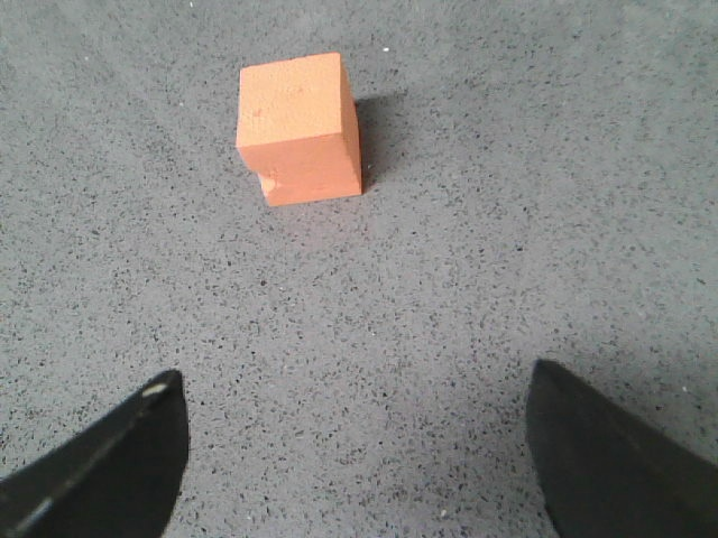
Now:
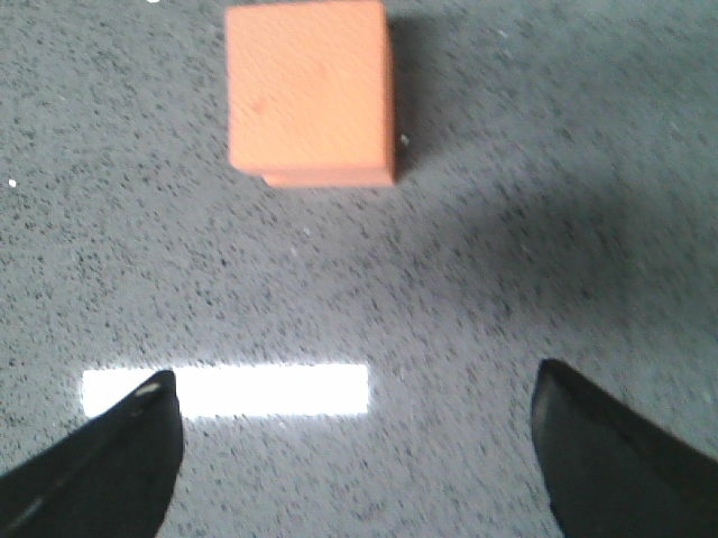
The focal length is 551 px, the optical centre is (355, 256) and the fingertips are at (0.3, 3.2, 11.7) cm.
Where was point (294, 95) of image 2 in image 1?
[281, 104]
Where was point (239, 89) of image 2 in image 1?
[246, 106]
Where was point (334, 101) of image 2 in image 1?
[308, 104]
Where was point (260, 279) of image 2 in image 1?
[257, 271]
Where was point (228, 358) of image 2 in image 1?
[227, 335]
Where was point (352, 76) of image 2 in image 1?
[320, 89]
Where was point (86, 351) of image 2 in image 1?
[108, 345]
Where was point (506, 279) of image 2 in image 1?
[454, 246]
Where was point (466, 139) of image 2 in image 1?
[414, 160]
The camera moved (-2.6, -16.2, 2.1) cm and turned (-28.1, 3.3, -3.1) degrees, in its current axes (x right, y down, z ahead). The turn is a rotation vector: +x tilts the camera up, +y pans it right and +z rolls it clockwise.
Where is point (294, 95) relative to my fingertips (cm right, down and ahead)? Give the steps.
In image 1: (281, 104)
Lens distortion: small
Corrected for the turn = (281, 104) rotated by (28.1, -3.3, 3.1) degrees = (238, -279)
Disparity in y = -279 − 95 = -374 px
Pixels from centre = -279 − 256 = -535 px
Depth = (focal length × move down − pixels from centre × move ahead) / disparity = (551 × (-16.2) − (-535) × 2.1) / (-374) = (-8926.2 − (-1123.5)) / (-374) = -7802.7 / (-374) = 20.9 cm
Right of the camera = (x − centre x) × depth / focal length = (294 − 355) × 20.9 / 551 = -2.3 cm
Down from the camera = (y − centre y) × depth / focal length = (95 − 256) × 20.9 / 551 = -6.1 cm
Offset = (right, down, depth) − fingertips = (-2.3, -6.1, 20.9) − (0.3, 3.2, 11.7) = (-2.6, -9.3, 9.2) cm
Between the fingers? no
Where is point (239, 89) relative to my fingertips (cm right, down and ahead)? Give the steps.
In image 1: (246, 106)
Lens distortion: small
Corrected for the turn = (246, 106) rotated by (28.1, -3.3, 3.1) degrees = (190, -280)
Disparity in y = -280 − 89 = -369 px
Pixels from centre = -280 − 256 = -536 px
Depth = (focal length × move down − pixels from centre × move ahead) / disparity = (551 × (-16.2) − (-536) × 2.1) / (-369) = (-8926.2 − (-1125.6)) / (-369) = -7800.6 / (-369) = 21.1 cm
Right of the camera = (x − centre x) × depth / focal length = (239 − 355) × 21.1 / 551 = -4.4 cm
Down from the camera = (y − centre y) × depth / focal length = (89 − 256) × 21.1 / 551 = -6.4 cm
Offset = (right, down, depth) − fingertips = (-4.4, -6.4, 21.1) − (0.3, 3.2, 11.7) = (-4.7, -9.6, 9.4) cm
Between the fingers? no
